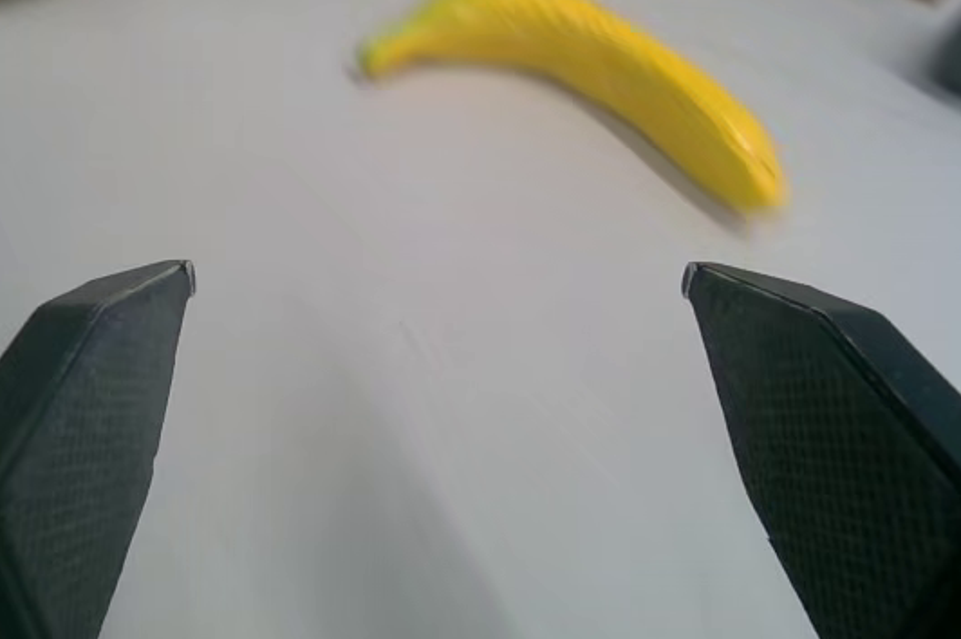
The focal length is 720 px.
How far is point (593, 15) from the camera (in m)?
0.260
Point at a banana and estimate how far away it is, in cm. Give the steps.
Location: (510, 22)
Edges: (413, 14), (770, 142)
Apparent size = √((770 - 413)² + (142 - 14)²) = 379 px
Real size ≈ 13.3 cm
Distance from the camera = focal length · real size / apparent size = 720 · 13.3 / 379 = 25.3 cm
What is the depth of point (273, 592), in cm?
13.7
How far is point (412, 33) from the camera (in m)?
0.268
